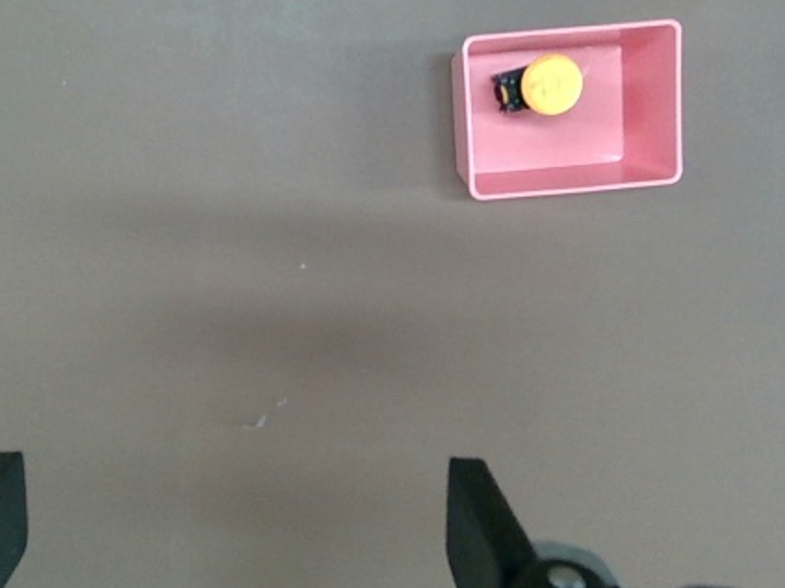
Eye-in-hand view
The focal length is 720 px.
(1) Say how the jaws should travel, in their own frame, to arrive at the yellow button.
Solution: Right by 18cm, then up by 11cm, then forward by 31cm
